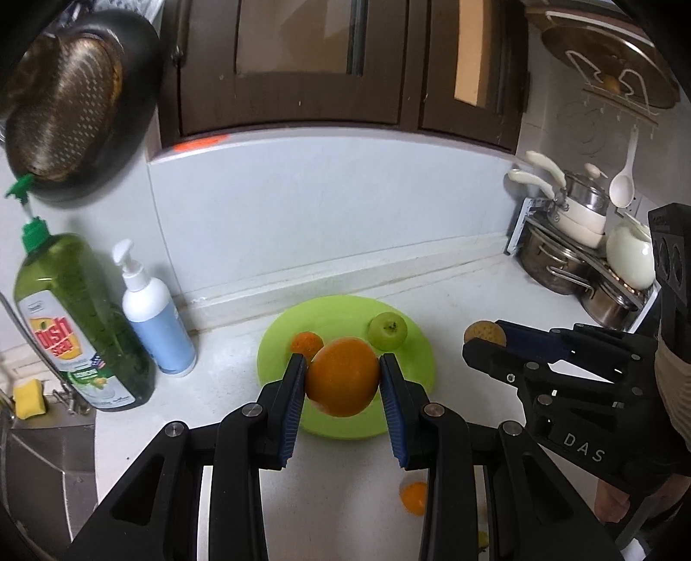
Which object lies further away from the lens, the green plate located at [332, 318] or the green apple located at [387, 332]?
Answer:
The green plate
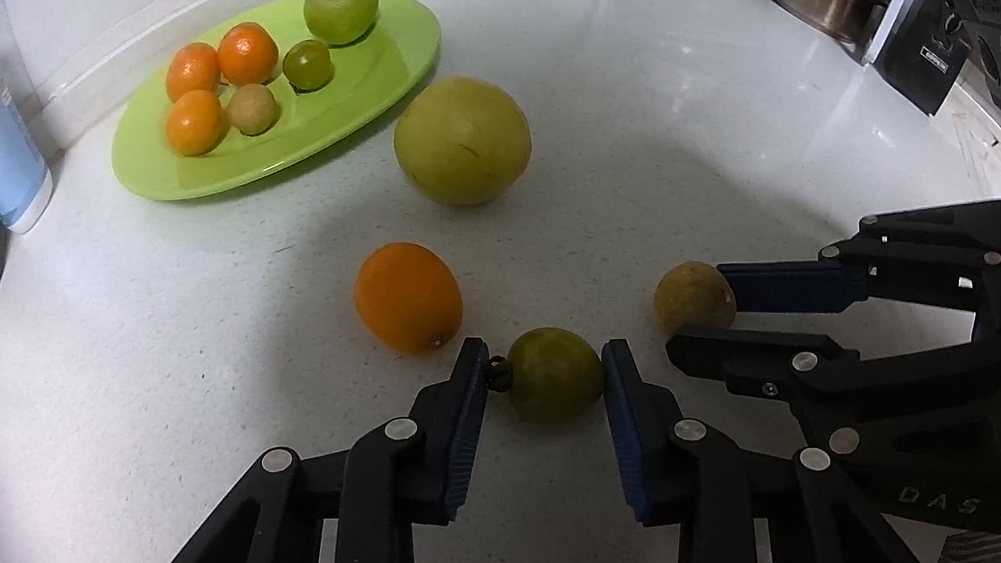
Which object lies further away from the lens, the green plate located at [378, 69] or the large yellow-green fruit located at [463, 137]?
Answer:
The green plate
